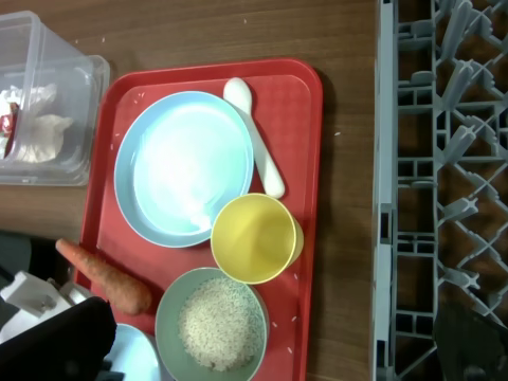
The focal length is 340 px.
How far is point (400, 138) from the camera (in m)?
0.345
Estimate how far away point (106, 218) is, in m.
0.441
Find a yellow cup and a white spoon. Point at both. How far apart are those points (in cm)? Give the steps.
Yellow cup: at (257, 233), depth ≈ 36.4 cm
White spoon: at (236, 90), depth ≈ 40.1 cm
Difference across the image ≈ 16.4 cm
Depth difference = 40.1 - 36.4 = 3.7 cm
Straight-line distance = √(difference across the image² + depth difference²) = √(16.4² + 3.7²) = 16.8 cm
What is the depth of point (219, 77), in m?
0.419
